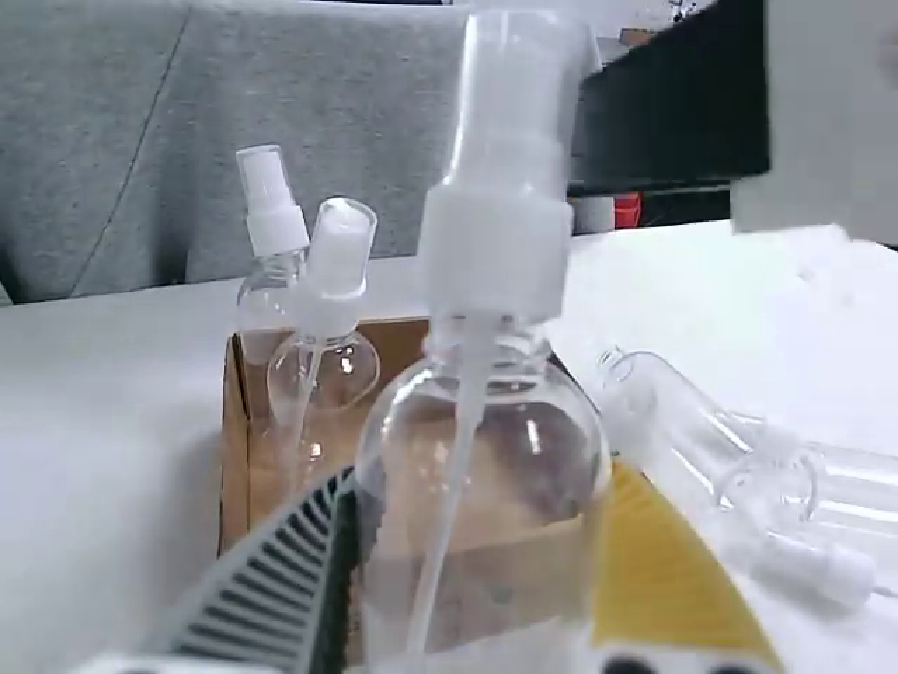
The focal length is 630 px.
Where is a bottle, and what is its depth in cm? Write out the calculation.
Position in the image: (326, 368)
Edge pixels: (289, 338), (378, 367)
Size in the image = sqrt((378 - 289)**2 + (367 - 338)**2) = 94 px
Physical size ~ 3.8 cm
Distance from the camera = focal length * physical size / size in the image = 630 * 3.8 / 94 = 25.5 cm
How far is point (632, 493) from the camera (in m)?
0.107
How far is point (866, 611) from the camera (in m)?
0.259
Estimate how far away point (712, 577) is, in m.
0.088
